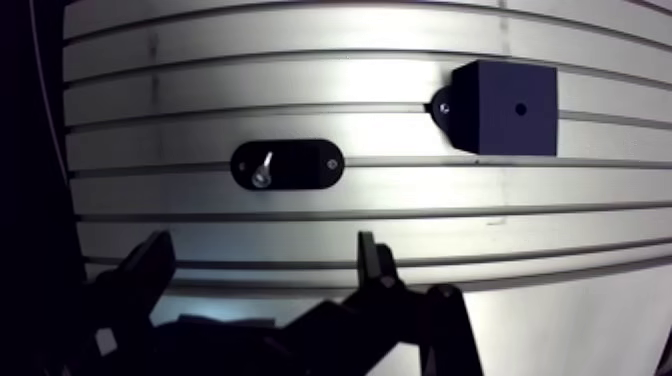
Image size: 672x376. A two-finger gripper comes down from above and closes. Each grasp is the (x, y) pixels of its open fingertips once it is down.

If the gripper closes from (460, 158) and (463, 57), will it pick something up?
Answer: Yes

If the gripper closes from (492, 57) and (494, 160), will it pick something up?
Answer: Yes

